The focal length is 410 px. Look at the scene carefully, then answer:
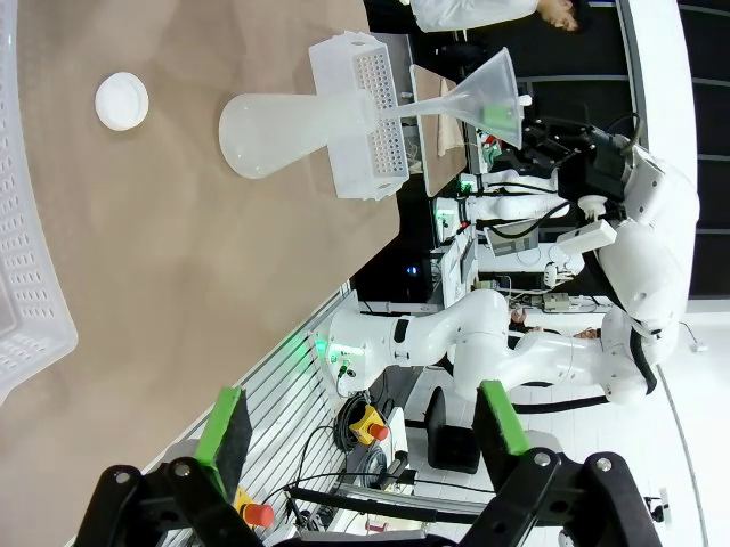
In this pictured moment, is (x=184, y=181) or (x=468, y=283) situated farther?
(x=468, y=283)

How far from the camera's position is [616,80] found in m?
3.882

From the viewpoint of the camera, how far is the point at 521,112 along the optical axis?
35.7 cm

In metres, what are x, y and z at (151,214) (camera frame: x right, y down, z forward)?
(-0.196, -0.061, 0.344)

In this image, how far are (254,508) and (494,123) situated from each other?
59.8 cm

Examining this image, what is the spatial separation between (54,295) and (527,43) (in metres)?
5.366

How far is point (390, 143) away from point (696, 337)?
470.5 centimetres

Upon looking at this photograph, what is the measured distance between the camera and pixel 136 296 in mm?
328

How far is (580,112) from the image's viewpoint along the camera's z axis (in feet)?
1.208

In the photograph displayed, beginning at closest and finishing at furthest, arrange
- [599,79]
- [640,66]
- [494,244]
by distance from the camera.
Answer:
[494,244]
[640,66]
[599,79]

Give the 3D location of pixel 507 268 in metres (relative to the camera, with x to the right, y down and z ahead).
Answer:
(1.285, -0.115, 3.558)

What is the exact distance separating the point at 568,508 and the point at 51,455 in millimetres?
336

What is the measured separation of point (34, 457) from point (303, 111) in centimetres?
39.9

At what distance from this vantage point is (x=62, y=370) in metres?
0.253

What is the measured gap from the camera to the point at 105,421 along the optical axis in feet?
0.941

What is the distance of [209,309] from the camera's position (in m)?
0.415

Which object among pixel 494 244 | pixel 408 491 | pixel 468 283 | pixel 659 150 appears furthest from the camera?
pixel 659 150

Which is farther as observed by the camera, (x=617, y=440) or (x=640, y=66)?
(x=640, y=66)

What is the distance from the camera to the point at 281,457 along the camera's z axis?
750 millimetres

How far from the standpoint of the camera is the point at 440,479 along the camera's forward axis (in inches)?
106.14

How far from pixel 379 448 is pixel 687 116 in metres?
4.882

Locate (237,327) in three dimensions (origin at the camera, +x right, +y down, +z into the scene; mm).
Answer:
(-144, 53, 457)

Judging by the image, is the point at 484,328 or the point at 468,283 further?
the point at 468,283
